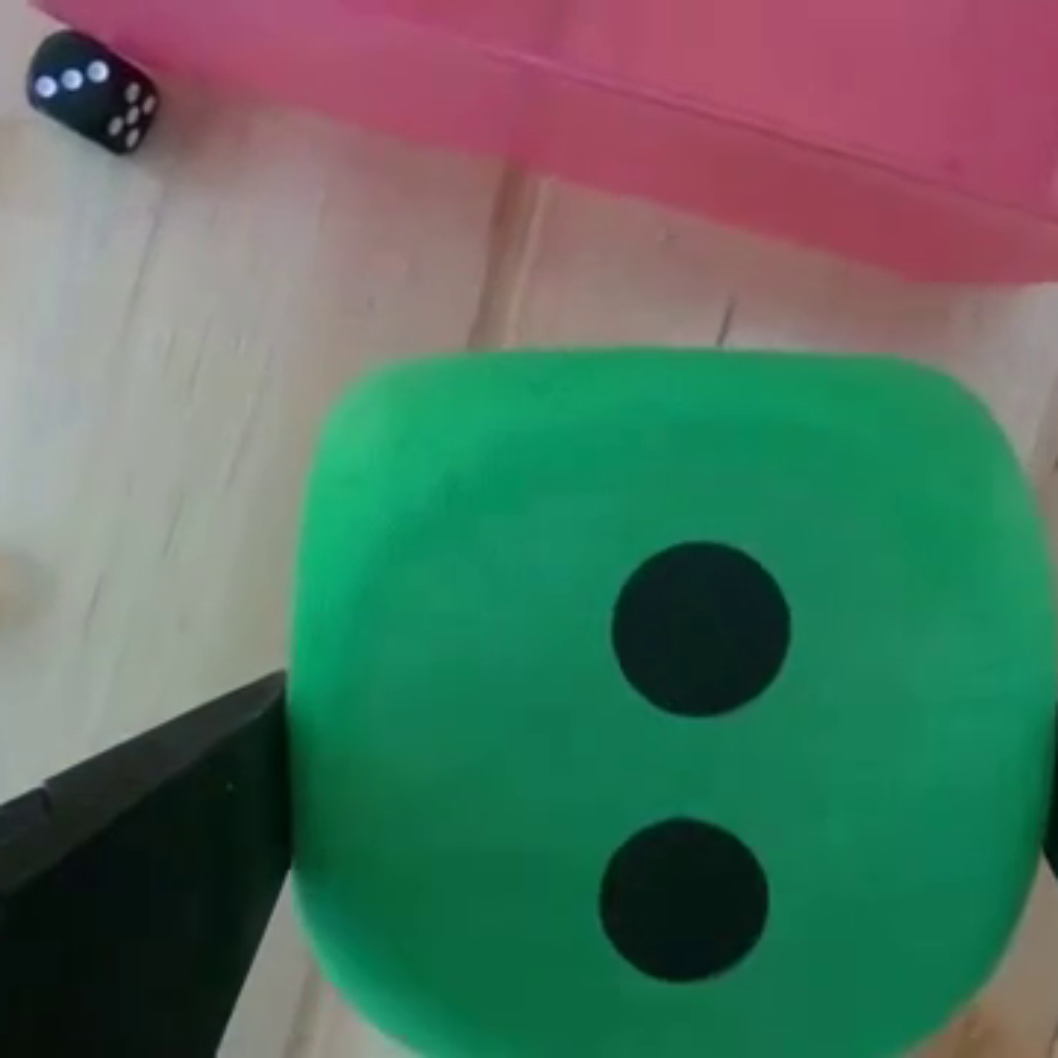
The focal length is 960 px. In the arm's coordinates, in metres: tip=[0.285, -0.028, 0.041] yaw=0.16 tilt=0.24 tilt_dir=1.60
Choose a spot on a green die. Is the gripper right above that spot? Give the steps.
Green die: at (674, 709)
Where the gripper would land: (668, 702)
Error right in the picture: about -0.001 m
Error up in the picture: about 0.005 m
Picture right, in the arm's axes = (cos(yaw), sin(yaw)) = (cos(0.16), sin(0.16)) = (0.987, 0.159)
Picture up, in the arm's axes = (-sin(yaw), cos(yaw)) = (-0.159, 0.987)
Move = error right * picture right + error up * picture up = -0.001 * (0.987, 0.159) + 0.005 * (-0.159, 0.987) = (-0.002, 0.005) m
New position = tip + move = (0.285, -0.028) + (-0.002, 0.005) = (0.283, -0.023) m
Distance to move = sqrt((-0.002)^2 + 0.005^2) = 0.005 m
Lined up (within 0.02 m)? 0.005 < 0.02, so yes
